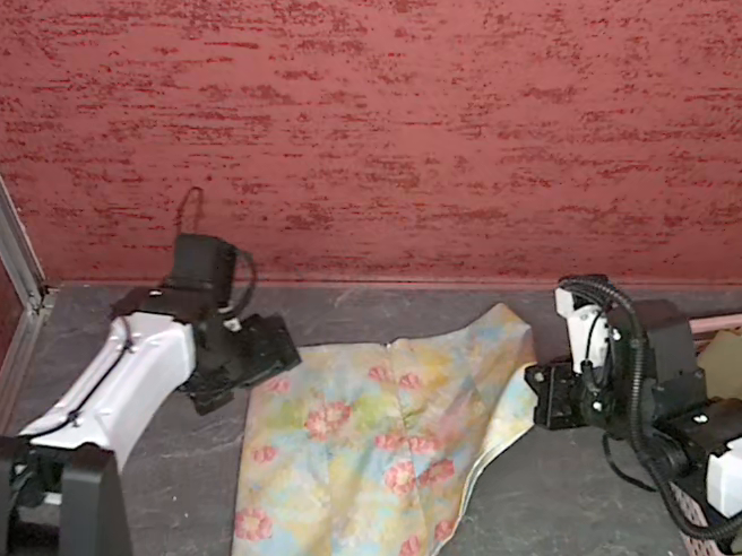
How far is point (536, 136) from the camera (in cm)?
106.9
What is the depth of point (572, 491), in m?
1.018
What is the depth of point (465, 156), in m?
1.090
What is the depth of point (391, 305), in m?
1.221
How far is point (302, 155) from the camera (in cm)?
108.8
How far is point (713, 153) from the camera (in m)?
1.090
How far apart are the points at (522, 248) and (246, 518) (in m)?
0.568
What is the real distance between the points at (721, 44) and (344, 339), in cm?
60.9
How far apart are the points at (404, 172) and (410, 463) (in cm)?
39.4
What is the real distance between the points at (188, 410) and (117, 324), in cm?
42.8
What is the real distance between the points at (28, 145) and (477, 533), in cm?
77.4
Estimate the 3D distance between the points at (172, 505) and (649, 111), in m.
0.775
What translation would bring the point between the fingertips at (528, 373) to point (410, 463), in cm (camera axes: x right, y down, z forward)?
-12.4, 11.4, 14.2
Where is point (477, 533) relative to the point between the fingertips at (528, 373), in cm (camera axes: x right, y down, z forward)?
-4.4, 19.4, 10.1
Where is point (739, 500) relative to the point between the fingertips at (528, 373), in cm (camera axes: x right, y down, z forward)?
10.7, 9.1, -27.9
